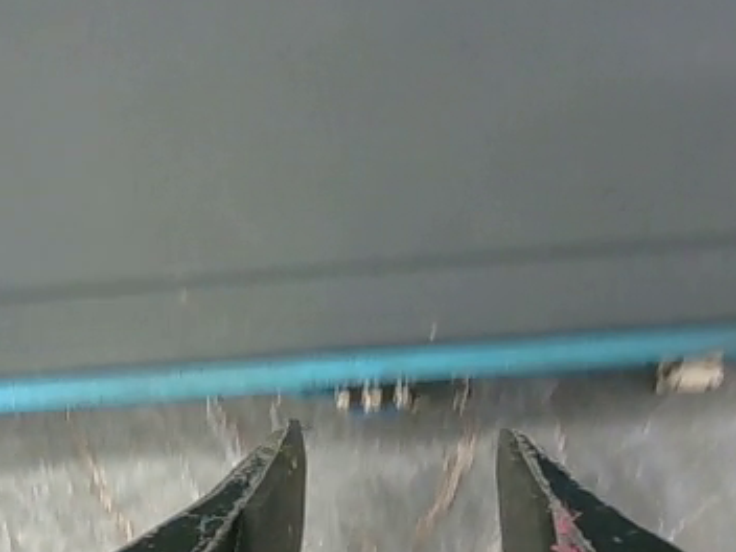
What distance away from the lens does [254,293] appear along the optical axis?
0.155 metres

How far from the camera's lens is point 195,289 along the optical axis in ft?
0.509

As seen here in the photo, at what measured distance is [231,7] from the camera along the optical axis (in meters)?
0.168

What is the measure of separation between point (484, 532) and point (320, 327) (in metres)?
0.069

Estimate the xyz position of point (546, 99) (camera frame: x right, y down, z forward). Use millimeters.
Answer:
(35, -34, 161)

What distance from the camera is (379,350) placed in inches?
5.96

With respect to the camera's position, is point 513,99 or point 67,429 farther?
point 67,429

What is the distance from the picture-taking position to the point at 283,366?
0.495 ft

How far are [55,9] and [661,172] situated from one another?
0.123 meters

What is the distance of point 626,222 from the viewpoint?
0.155 m

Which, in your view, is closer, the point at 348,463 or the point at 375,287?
the point at 375,287

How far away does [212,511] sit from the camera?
0.355 ft

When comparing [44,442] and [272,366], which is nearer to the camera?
[272,366]

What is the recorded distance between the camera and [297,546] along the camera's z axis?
0.133 meters

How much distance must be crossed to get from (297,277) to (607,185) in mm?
62

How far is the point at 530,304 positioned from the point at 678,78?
5.4cm

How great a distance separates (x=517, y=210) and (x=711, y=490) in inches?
3.39

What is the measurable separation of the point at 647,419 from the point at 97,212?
12.9 centimetres

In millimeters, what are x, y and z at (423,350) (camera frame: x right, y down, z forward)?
(10, 14, 151)

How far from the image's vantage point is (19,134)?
0.163 metres

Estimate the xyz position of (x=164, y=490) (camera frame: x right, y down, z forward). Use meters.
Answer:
(-0.047, 0.050, 0.189)
